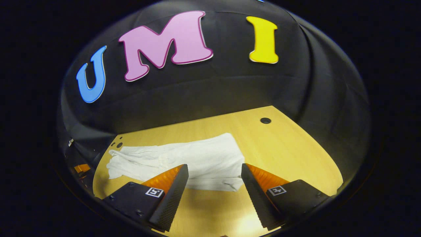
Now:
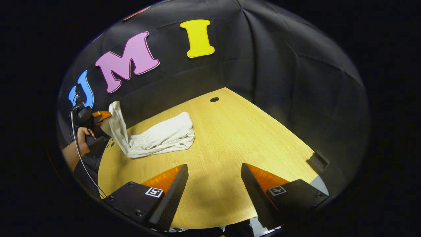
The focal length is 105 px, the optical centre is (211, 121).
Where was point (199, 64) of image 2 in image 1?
[258, 72]
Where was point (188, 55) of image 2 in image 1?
[251, 57]
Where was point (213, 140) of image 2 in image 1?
hidden
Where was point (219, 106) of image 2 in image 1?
[273, 131]
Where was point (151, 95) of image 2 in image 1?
[187, 97]
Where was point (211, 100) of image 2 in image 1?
[261, 120]
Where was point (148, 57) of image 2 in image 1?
[199, 44]
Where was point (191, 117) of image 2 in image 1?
[241, 140]
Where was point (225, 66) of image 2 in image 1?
[280, 81]
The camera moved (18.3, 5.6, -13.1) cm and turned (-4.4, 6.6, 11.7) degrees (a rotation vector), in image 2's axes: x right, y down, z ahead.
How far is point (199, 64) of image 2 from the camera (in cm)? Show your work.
Match in image 1: (258, 72)
Lens distortion: too large to triangulate
Estimated depth ≈ 53.8 cm
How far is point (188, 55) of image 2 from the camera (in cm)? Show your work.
Match in image 1: (251, 57)
Lens distortion: too large to triangulate
Estimated depth ≈ 46.9 cm
